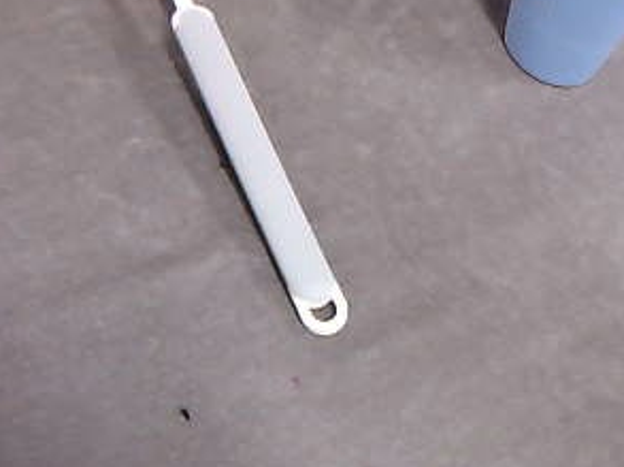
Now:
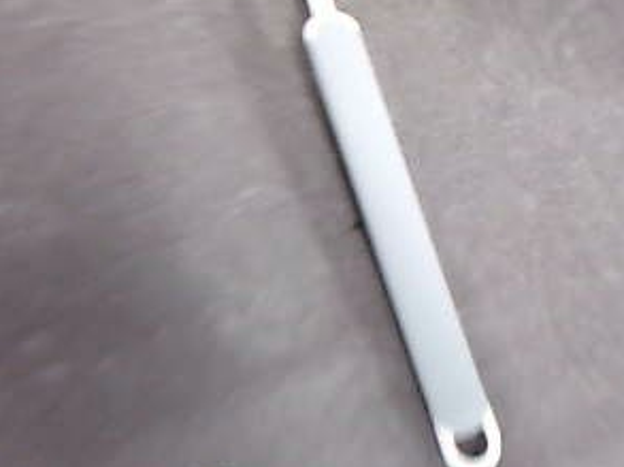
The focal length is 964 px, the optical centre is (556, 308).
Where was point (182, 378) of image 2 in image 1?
[85, 268]
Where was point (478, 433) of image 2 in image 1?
[328, 303]
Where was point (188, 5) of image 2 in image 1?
[79, 12]
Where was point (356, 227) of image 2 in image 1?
[222, 165]
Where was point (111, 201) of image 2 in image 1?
[22, 146]
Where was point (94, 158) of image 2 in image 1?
[7, 117]
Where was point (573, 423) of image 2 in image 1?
[407, 300]
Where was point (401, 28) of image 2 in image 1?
[253, 29]
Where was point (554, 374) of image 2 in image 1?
[390, 267]
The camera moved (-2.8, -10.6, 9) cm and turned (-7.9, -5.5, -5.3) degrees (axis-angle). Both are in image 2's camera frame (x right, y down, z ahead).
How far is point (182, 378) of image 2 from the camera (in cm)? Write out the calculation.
Same point in image 1: (85, 268)
Lens distortion: small
Corrected for the turn = (85, 268) rotated by (7.9, 5.5, 5.3) degrees = (199, 99)
Parallax in y = 99 - 378 = -279 px
Pixels from centre = 99 - 308 = -209 px
Depth = (focal length × move down - pixels from centre × move ahead) / parallax = (964 × (-10.6) - (-209) × 9) / (-279) = (-10218.4 - (-1881)) / (-279) = -8337.4 / (-279) = 29.9 cm
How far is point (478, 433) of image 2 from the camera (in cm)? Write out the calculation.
Same point in image 1: (328, 303)
Lens distortion: small
Corrected for the turn = (328, 303) rotated by (7.9, 5.5, 5.3) degrees = (429, 154)
Parallax in y = 154 - 433 = -279 px
Pixels from centre = 154 - 308 = -154 px
Depth = (focal length × move down - pixels from centre × move ahead) / parallax = (964 × (-10.6) - (-154) × 9) / (-279) = (-10218.4 - (-1386)) / (-279) = -8832.4 / (-279) = 31.7 cm
